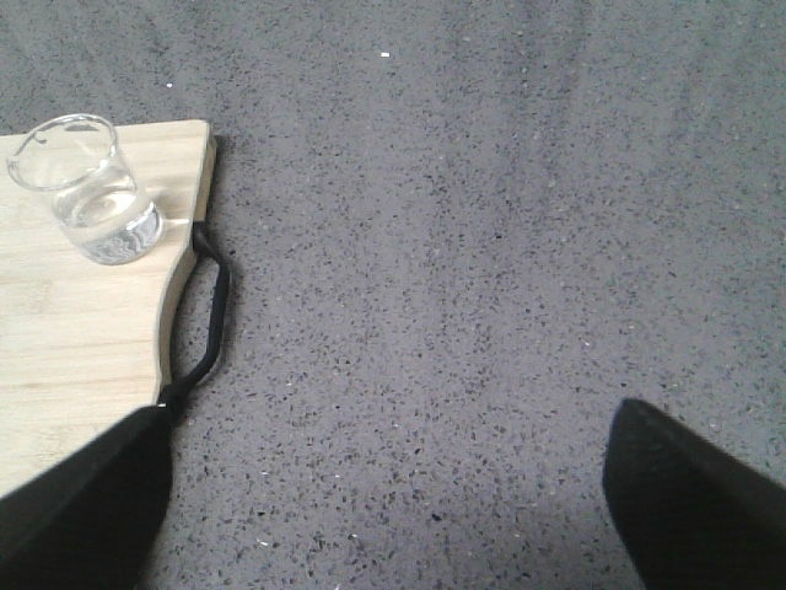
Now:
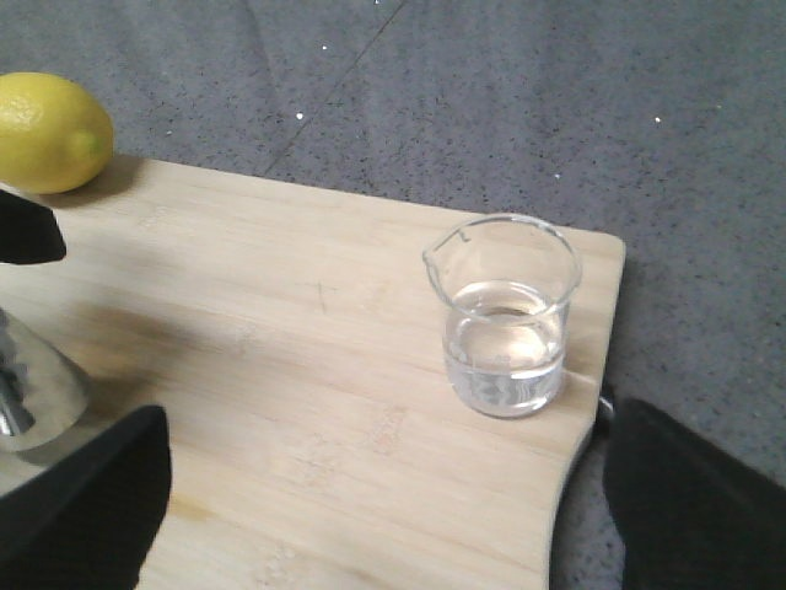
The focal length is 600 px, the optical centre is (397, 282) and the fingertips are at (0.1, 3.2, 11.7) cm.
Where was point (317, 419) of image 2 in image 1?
out of view
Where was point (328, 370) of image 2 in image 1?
out of view
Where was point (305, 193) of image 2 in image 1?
out of view
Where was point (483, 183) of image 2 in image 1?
[110, 104]
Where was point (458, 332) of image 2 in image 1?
[60, 211]
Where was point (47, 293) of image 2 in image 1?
out of view
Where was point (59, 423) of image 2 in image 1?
out of view
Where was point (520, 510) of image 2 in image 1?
[137, 312]
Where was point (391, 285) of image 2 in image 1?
[29, 200]
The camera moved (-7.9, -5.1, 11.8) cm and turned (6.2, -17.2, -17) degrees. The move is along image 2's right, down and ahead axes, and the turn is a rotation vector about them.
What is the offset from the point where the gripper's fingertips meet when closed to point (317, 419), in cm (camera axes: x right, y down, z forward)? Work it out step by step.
Same point in image 1: out of view, so can't triangulate
Depth ~ 22.9 cm
Right of the camera = (x - centre x) * depth / focal length = (317 - 397) * 22.9 / 600 = -3.1 cm
Down from the camera = (y - centre y) * depth / focal length = (419 - 282) * 22.9 / 600 = 5.2 cm
From the fingertips = (right, down, depth) - fingertips = (-3.1, 5.2, 22.9) - (0.1, 3.2, 11.7) = (-3.2, 2.0, 11.2) cm
Would the fingertips close on that exact spot? no
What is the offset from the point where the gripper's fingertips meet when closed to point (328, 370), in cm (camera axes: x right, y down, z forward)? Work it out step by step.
Same point in image 1: out of view, so can't triangulate
Depth ~ 24.5 cm
Right of the camera = (x - centre x) * depth / focal length = (328 - 397) * 24.5 / 600 = -2.8 cm
Down from the camera = (y - centre y) * depth / focal length = (370 - 282) * 24.5 / 600 = 3.6 cm
From the fingertips = (right, down, depth) - fingertips = (-2.8, 3.6, 24.5) - (0.1, 3.2, 11.7) = (-2.9, 0.4, 12.8) cm
Would the fingertips close on that exact spot? no
